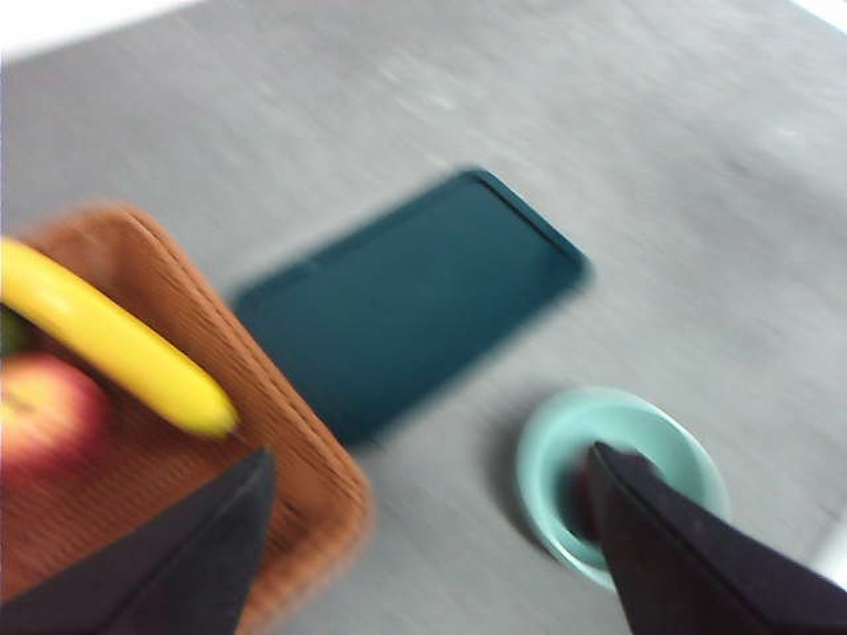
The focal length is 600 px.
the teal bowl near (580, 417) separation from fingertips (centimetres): 32
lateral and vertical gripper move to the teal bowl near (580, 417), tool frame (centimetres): right by 10, then down by 14
